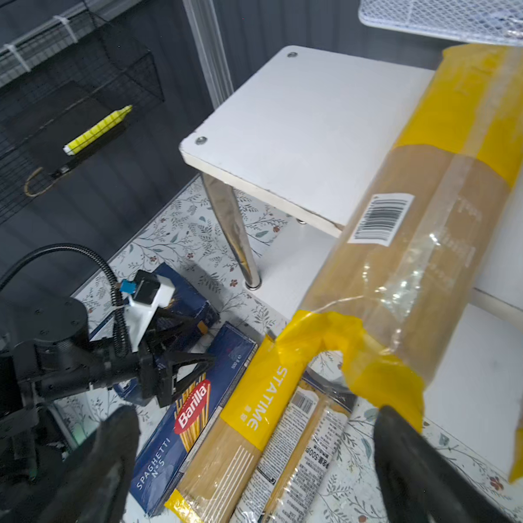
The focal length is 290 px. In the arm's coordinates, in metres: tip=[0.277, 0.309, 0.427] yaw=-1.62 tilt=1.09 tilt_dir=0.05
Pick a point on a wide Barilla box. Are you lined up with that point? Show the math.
Wide Barilla box: at (161, 463)
Spot straight below the gripper: (303, 462)
Error right in the image ≈ -0.205 m
Error up in the image ≈ 0.001 m
Image right, in the arm's axes = (cos(yaw), sin(yaw)) = (cos(-1.62), sin(-1.62)) = (-0.049, -0.999)
Image up, in the arm's axes = (-sin(yaw), cos(yaw)) = (0.999, -0.049)
Move = error right · image right + error up · image up = -0.205 · (-0.049, -0.999) + 0.001 · (0.999, -0.049) = (0.011, 0.205) m
Target = tip + move = (0.277, 0.309) + (0.011, 0.205) = (0.288, 0.514) m
Length of the move = √(0.011² + 0.205²) = 0.205 m
Lined up (within 0.02 m)? 0.205 ≥ 0.02, so no
